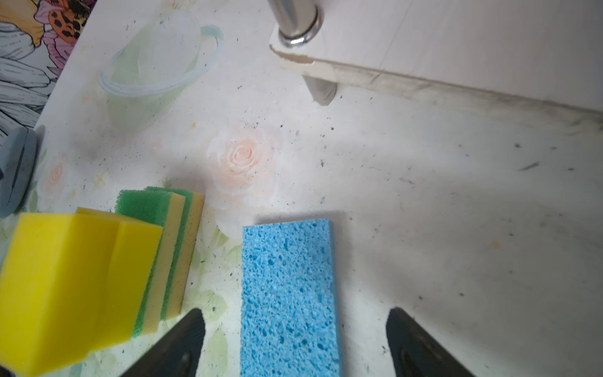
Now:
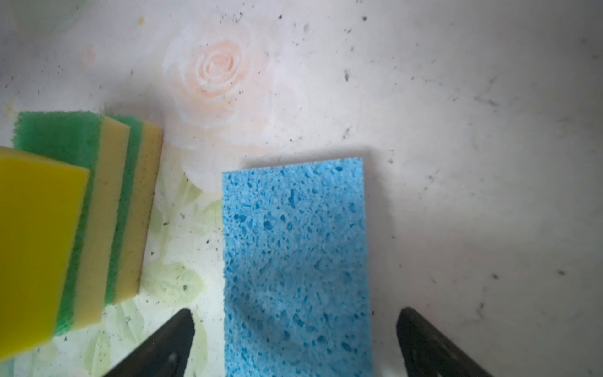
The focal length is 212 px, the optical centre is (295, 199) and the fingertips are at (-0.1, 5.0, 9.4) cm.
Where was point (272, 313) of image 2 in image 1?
[272, 323]
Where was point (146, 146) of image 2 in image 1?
[193, 208]
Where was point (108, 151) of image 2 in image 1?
[172, 214]
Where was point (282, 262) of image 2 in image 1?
[279, 287]
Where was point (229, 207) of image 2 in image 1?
[246, 249]
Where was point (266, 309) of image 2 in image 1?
[269, 321]
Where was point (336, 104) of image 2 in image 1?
[316, 181]
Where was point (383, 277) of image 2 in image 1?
[349, 299]
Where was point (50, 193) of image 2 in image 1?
[143, 242]
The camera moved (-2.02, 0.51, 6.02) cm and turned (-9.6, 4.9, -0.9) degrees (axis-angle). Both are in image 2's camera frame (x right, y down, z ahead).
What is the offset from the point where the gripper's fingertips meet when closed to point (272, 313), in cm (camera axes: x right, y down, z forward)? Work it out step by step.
Match in image 1: (272, 323)
Lens distortion: small, but non-square pixels can throw off triangulation
Depth by eye ≈ 10.7 cm
Right of the camera ≈ -1.2 cm
Down from the camera ≈ 5.4 cm
From the fingertips = (right, down, depth) − fingertips = (-1.2, 5.4, 10.7) − (-0.1, 5.0, 9.4) = (-1.1, 0.4, 1.3) cm
Between the fingers? maybe
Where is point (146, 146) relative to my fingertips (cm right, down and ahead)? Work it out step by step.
Match in image 1: (193, 208)
Lens distortion: small, but non-square pixels can throw off triangulation
Depth by eye ≈ 14.2 cm
Right of the camera ≈ -10.0 cm
Down from the camera ≈ -3.4 cm
From the fingertips = (right, down, depth) − fingertips = (-10.0, -3.4, 14.2) − (-0.1, 5.0, 9.4) = (-9.9, -8.4, 4.8) cm
Between the fingers? no
